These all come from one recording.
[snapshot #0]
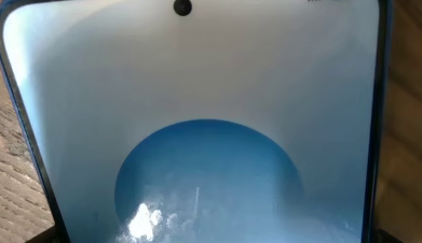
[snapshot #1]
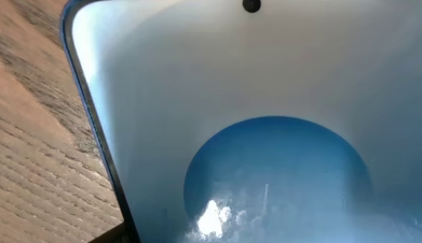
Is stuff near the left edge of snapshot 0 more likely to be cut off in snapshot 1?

no

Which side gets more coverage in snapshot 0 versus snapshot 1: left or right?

right

